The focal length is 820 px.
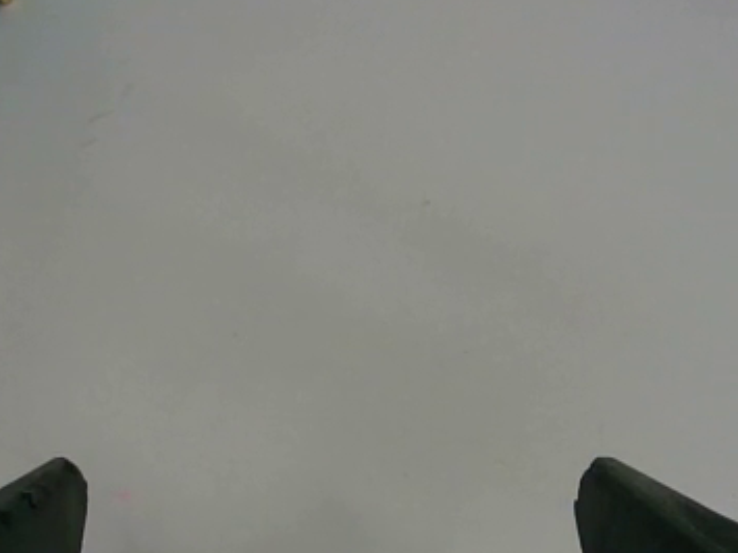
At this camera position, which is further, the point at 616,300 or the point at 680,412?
the point at 616,300

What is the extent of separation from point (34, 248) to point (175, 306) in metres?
0.082

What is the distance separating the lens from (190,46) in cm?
44.6

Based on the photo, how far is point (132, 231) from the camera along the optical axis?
385 mm

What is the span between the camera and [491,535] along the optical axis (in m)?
0.296

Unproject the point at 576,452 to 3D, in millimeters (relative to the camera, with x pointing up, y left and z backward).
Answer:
(-67, -79, -310)

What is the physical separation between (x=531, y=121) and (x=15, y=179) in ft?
0.838

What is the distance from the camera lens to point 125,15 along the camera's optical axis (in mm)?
465

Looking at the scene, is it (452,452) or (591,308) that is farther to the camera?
(591,308)

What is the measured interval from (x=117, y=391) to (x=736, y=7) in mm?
351

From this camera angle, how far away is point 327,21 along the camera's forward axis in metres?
0.446

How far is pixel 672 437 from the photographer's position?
1.014 feet

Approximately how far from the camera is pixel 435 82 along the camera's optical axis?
0.416m

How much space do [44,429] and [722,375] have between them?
0.907ft

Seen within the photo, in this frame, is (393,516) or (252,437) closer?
(393,516)

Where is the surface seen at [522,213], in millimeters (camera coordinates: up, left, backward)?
(28, -68, -370)

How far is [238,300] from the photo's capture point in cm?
36.0
